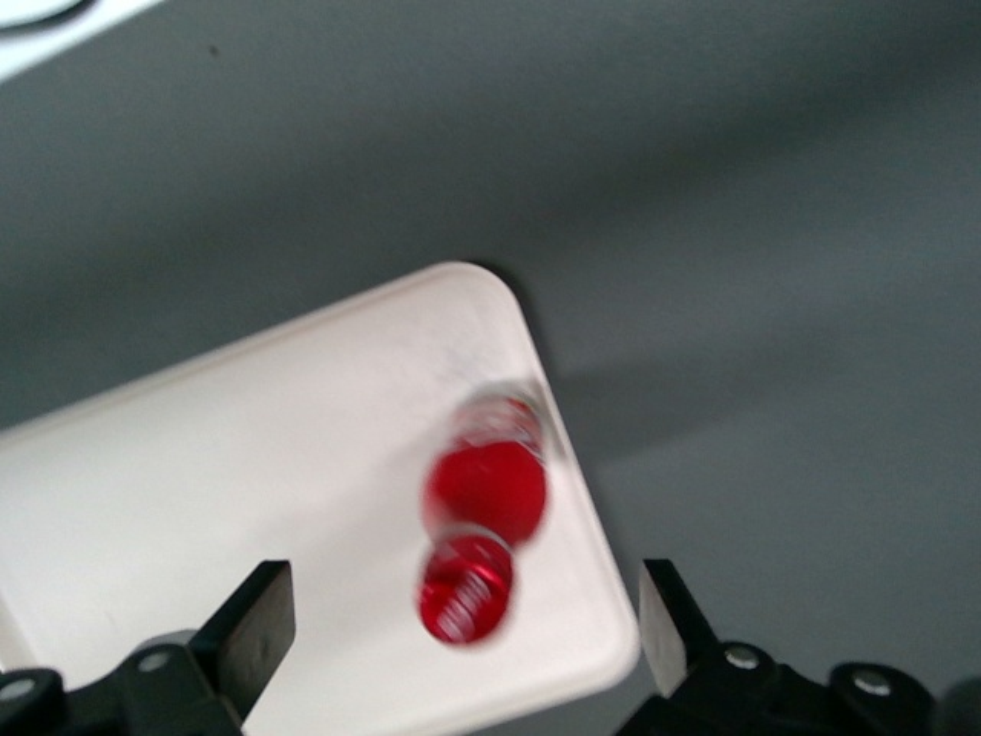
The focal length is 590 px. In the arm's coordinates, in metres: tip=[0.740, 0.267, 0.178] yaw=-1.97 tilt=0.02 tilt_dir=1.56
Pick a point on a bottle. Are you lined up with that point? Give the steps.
Bottle: at (485, 482)
Where the gripper would land: (475, 490)
Gap right in the image ≈ 0.004 m
Gap up in the image ≈ 0.002 m
Image right, in the arm's axes = (cos(yaw), sin(yaw)) = (cos(-1.97), sin(-1.97)) = (-0.389, -0.921)
Image up, in the arm's axes = (-sin(yaw), cos(yaw)) = (0.921, -0.389)
Move = gap right × image right + gap up × image up = 0.004 × (-0.389, -0.921) + 0.002 × (0.921, -0.389) = (0.000, -0.004) m
Target = tip + move = (0.740, 0.267) + (0.000, -0.004) = (0.740, 0.263) m
Length of the move = √(0.000² + (-0.004)²) = 0.004 m
Lined up (within 0.02 m)? 0.004 < 0.02, so yes
